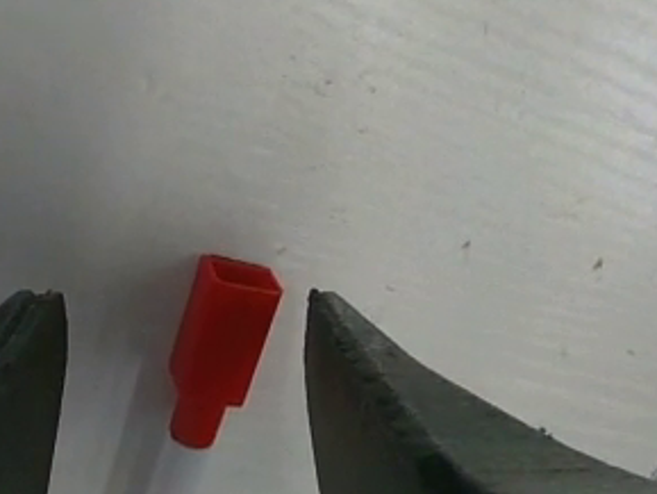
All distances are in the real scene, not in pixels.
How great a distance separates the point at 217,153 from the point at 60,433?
0.06 m

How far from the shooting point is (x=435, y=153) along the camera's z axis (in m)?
0.17

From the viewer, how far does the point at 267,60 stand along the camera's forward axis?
14.9 centimetres

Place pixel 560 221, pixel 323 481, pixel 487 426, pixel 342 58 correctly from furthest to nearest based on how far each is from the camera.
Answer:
pixel 560 221
pixel 342 58
pixel 323 481
pixel 487 426

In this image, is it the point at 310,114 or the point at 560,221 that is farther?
the point at 560,221

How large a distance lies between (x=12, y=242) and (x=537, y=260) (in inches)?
3.94

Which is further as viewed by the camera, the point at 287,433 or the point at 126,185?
the point at 287,433

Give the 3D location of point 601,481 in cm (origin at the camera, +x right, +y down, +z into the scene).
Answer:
(2.2, 1.9, 7.9)

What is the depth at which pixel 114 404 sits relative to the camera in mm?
166

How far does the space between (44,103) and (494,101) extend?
0.08 metres

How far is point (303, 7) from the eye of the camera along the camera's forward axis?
5.80 inches

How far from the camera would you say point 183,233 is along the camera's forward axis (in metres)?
0.16

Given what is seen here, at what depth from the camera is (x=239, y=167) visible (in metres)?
0.15

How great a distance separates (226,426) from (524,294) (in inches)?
2.52

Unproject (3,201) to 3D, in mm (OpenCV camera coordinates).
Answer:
(-55, -8, 144)

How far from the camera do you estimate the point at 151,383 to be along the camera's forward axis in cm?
16.6

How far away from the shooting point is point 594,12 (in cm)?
16.4

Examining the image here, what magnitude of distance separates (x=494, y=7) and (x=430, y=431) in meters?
0.09

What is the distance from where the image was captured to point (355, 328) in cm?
12.5

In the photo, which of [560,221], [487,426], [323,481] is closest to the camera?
[487,426]

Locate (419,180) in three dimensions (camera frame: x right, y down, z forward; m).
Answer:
(0.016, -0.012, 0.167)
